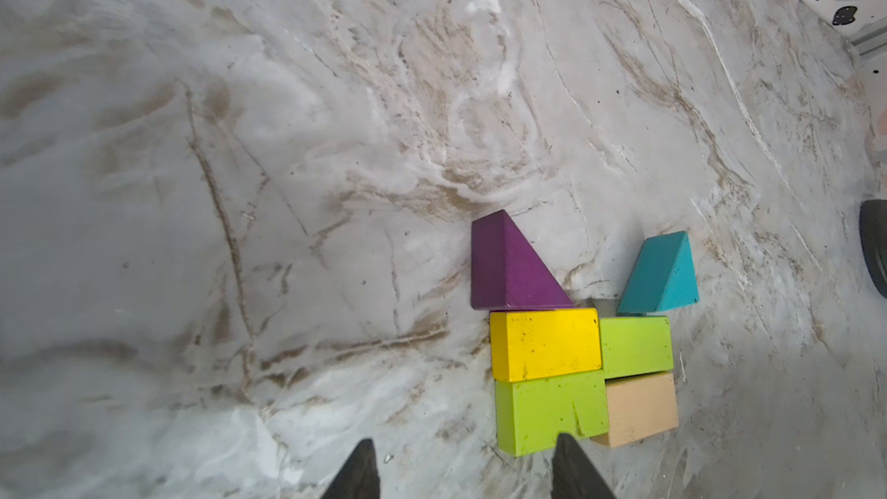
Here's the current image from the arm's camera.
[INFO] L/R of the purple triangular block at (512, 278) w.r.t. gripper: right
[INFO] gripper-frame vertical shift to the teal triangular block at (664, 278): down 3.9 cm
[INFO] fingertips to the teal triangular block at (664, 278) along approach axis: 13.2 cm
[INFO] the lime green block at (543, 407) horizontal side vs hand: right
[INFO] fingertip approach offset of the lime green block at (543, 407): 6.9 cm
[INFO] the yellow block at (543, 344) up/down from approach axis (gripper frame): down 4.4 cm
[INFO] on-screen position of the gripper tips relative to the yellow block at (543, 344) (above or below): below
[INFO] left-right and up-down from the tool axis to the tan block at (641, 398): right 9.8 cm / down 8.9 cm
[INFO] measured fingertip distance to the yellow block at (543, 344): 10.4 cm
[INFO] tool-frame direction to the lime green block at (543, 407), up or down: down
